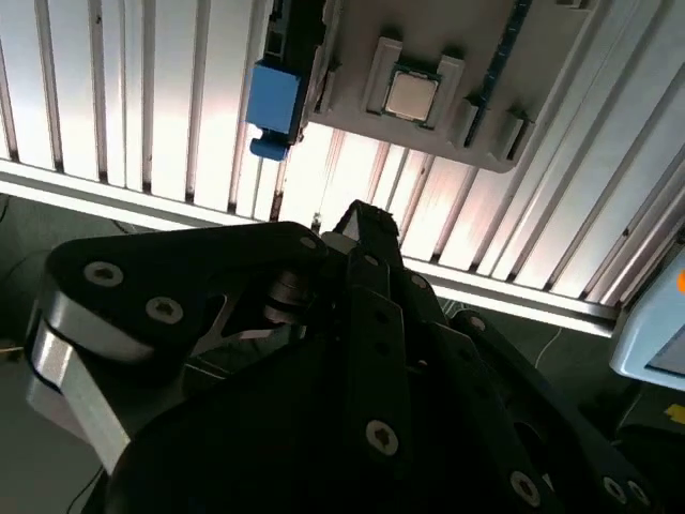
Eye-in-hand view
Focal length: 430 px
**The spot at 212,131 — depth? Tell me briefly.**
The spot at 212,131 sits about 36.1 cm away.

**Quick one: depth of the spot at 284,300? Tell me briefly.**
About 10.9 cm from the camera.

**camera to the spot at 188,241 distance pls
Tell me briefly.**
The spot at 188,241 sits about 9.2 cm away.

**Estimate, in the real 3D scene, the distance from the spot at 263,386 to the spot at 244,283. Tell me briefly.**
Roughly 3.1 cm.

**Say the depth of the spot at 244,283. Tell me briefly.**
It's about 9.8 cm away.

